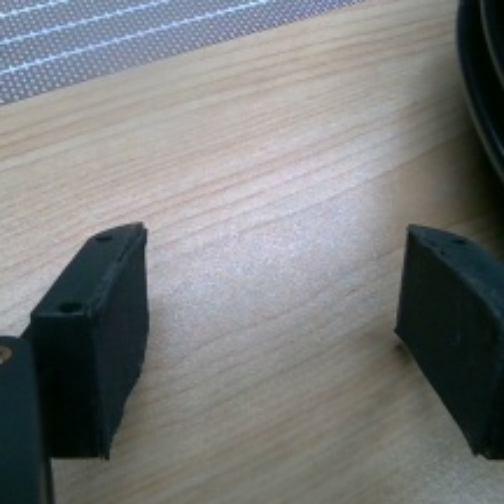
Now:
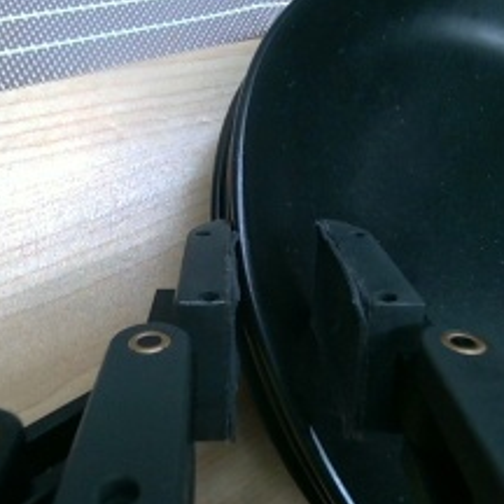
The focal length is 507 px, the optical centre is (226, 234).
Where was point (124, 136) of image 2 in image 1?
[339, 68]
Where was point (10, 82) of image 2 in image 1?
[227, 34]
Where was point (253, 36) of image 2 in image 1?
out of view
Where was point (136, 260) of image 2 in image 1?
[374, 174]
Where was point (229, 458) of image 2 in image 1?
out of view
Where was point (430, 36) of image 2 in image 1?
out of view
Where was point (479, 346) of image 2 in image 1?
on the gripper
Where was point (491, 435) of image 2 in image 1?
on the gripper
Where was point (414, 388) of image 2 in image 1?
on the gripper
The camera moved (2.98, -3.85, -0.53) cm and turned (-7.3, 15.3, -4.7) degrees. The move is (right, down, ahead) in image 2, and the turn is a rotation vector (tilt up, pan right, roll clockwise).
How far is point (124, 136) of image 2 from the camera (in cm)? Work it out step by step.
Same point in image 1: (339, 68)
Lens distortion: small
With the camera's turn undone = (339, 68) rotated by (7.3, -15.3, 4.7) degrees = (220, 3)
Parallax in y = 3 − 136 = -133 px
Pixels from centre = 3 − 234 = -231 px
Depth = (focal length × move down − pixels from centre × move ahead) / parallax = (507 × (-3.85) − (-231) × (-0.53)) / (-133) = (-1951.95 − 122.43) / (-133) = -2074.38 / (-133) = 15.6 cm
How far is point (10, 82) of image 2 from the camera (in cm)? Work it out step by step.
Same point in image 1: (227, 34)
Lens distortion: small
With the camera's turn undone = (227, 34) rotated by (7.3, -15.3, 4.7) degrees = (105, -59)
Parallax in y = -59 − 82 = -141 px
Pixels from centre = -59 − 234 = -293 px
Depth = (focal length × move down − pixels from centre × move ahead) / parallax = (507 × (-3.85) − (-293) × (-0.53)) / (-141) = (-1951.95 − 155.29) / (-141) = -2107.24 / (-141) = 14.9 cm
